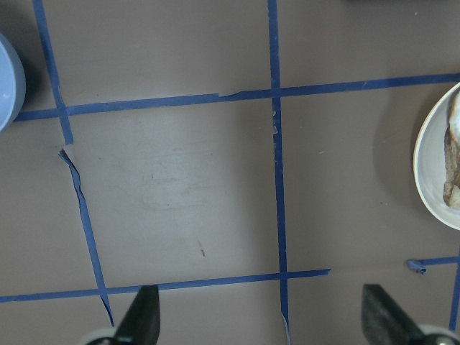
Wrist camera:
**Question:** How much left-right adjustment before the fingers are lined up with the bread? (in metres) Roughly is fine.
**Answer:** 0.25 meters to the right.

**Question:** Teleop check — nudging the hand 0.6 meters forward, would it still be short of the bread? Write 1 for yes and 0 for no.
**Answer:** 0

